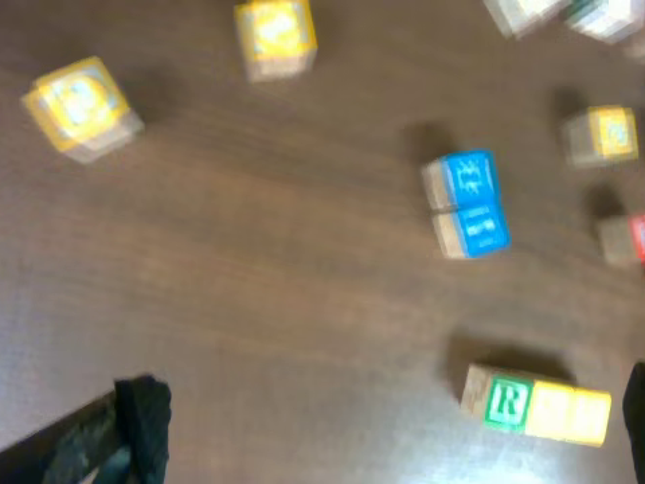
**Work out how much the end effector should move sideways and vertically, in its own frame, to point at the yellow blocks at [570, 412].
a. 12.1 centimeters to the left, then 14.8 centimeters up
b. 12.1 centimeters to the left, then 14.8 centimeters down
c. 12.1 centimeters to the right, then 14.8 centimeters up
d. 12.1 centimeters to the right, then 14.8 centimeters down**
d

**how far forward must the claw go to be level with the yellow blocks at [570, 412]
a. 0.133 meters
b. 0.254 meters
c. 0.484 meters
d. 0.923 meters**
a

